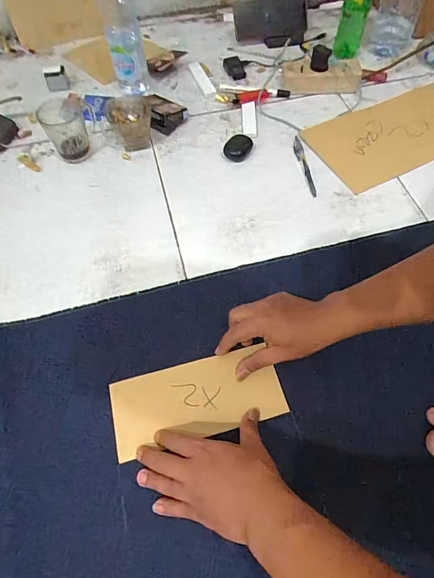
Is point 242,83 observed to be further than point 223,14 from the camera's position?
No

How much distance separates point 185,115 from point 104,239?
305 millimetres

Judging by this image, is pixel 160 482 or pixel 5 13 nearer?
pixel 160 482

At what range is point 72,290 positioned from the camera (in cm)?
52.5

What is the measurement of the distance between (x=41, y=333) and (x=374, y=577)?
446 mm

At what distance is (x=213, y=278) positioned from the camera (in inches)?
21.06

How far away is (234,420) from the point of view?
43.1 cm

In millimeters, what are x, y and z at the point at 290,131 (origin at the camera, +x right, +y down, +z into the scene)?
(141, -303, 688)

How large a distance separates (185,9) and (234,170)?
625 millimetres

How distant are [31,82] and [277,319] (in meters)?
0.784

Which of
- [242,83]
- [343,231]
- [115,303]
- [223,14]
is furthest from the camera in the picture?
[223,14]

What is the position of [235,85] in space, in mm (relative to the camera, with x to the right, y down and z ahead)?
(38, -432, 762)

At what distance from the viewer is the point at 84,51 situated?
2.690 feet

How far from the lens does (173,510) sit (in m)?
0.375

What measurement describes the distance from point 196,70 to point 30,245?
528 millimetres

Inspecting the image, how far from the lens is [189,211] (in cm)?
59.7

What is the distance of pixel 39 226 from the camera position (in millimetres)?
587

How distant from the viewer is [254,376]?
1.481 ft

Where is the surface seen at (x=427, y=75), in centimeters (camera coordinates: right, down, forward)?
(45.2, -45.9, 77.0)

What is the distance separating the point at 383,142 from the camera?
2.183 ft

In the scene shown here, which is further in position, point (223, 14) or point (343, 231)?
point (223, 14)

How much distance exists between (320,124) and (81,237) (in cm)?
48.9

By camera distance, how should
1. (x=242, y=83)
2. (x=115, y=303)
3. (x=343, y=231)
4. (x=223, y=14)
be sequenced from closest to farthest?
(x=115, y=303) < (x=343, y=231) < (x=242, y=83) < (x=223, y=14)
